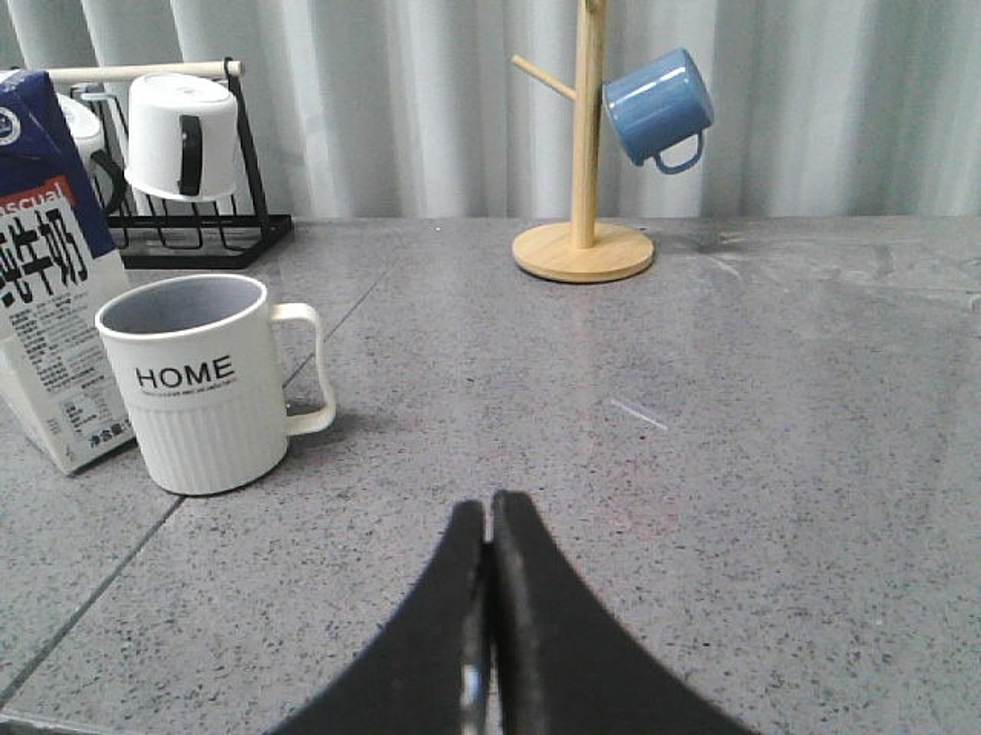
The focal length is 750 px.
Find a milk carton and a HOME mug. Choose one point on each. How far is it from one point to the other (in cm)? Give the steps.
Milk carton: at (63, 271), depth ≈ 38.6 cm
HOME mug: at (189, 343), depth ≈ 35.4 cm
Gap in the image plane ≈ 8.4 cm
Depth gap = 38.6 - 35.4 = 3.2 cm
Total distance = √(gap in the image plane² + depth gap²) = √(8.4² + 3.2²) = 9.0 cm
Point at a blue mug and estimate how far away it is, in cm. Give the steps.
Position in the image: (659, 106)
Opposite edges: (620, 139), (708, 96)
Span in pixels = √((708 - 620)² + (139 - 96)²) = 98 px
Physical span ≈ 7.3 cm
Distance = focal length · physical span / span in pixels = 750 · 7.3 / 98 = 55.9 cm
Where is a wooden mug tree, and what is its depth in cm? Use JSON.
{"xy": [577, 251], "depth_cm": 66.9}
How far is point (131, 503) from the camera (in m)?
0.396
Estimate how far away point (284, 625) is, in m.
0.316
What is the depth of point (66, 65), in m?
0.832
